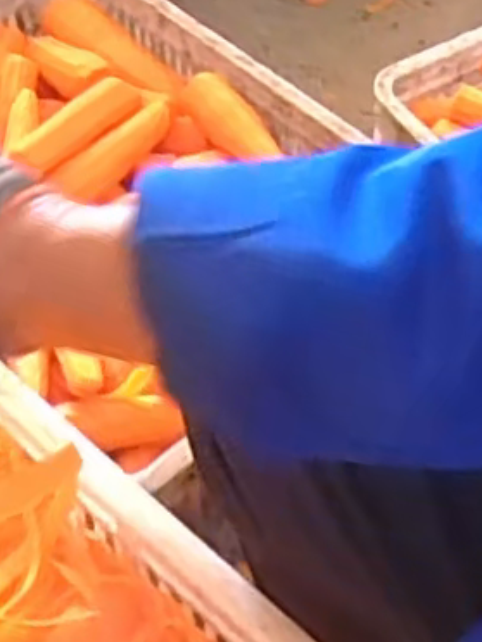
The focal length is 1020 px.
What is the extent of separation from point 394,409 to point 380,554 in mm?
132

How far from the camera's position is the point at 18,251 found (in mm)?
353

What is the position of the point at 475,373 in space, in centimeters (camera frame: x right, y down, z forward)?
(7.8, 1.7, 33.8)

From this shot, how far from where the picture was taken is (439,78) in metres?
0.891

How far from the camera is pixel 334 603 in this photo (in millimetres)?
506

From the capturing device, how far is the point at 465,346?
332 mm

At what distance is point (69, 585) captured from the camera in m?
0.591

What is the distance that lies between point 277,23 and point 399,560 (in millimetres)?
1003

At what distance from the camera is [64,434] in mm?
616

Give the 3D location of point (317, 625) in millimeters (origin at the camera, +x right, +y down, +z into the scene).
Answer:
(39, 146, 529)

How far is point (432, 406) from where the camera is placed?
1.152ft

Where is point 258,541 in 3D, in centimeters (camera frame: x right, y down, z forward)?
(1.0, 10.3, 51.4)

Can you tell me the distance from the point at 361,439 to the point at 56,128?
1.790ft

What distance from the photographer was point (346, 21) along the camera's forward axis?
4.446ft

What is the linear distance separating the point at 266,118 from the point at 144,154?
0.364ft

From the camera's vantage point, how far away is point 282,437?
379mm
